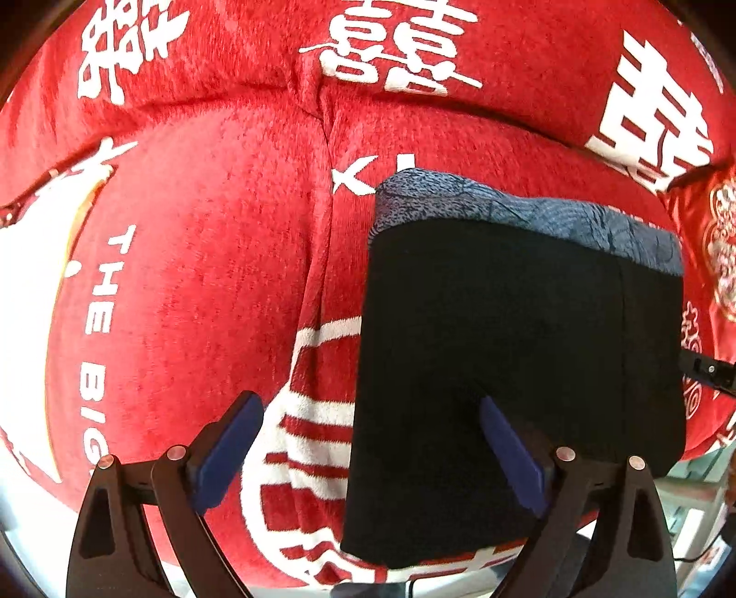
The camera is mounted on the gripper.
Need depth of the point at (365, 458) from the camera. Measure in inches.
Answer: approximately 4.4 in
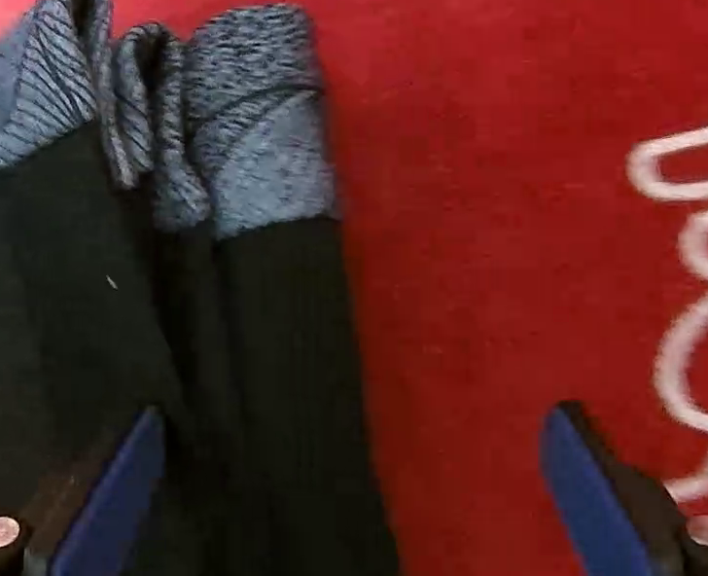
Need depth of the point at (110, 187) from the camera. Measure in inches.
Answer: approximately 4.3 in
